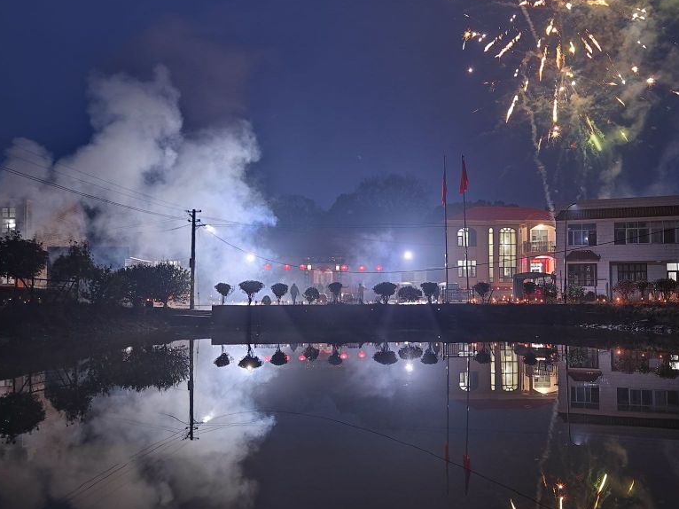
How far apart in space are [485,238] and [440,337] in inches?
985

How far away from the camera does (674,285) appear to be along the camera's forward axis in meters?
29.0

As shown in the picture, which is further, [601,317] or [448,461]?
[601,317]

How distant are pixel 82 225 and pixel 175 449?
113 feet

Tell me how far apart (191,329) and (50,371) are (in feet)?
55.2

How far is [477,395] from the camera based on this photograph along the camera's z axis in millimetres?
10052

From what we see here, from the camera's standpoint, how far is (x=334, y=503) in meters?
4.85

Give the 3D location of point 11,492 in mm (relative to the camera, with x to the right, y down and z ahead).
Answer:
(-3093, 2261, 5385)

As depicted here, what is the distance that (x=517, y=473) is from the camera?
18.1ft

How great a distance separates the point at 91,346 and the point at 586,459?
63.2 feet

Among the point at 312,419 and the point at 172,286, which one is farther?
the point at 172,286

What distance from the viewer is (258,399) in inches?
398

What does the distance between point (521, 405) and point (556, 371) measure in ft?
14.5

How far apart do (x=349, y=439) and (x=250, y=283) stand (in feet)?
91.5

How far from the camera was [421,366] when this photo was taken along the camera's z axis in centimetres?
1476

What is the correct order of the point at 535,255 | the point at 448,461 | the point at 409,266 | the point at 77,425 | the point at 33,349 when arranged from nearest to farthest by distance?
1. the point at 448,461
2. the point at 77,425
3. the point at 33,349
4. the point at 535,255
5. the point at 409,266

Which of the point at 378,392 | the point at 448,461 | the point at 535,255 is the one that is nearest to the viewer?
the point at 448,461

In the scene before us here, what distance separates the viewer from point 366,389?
11.0 metres

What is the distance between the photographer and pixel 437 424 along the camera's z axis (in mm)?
7873

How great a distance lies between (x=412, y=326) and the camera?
31529 millimetres

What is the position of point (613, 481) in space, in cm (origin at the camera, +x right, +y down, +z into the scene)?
(268, 221, 514)

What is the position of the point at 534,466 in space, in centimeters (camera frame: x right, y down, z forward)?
(208, 227, 568)

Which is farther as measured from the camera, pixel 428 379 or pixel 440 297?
pixel 440 297
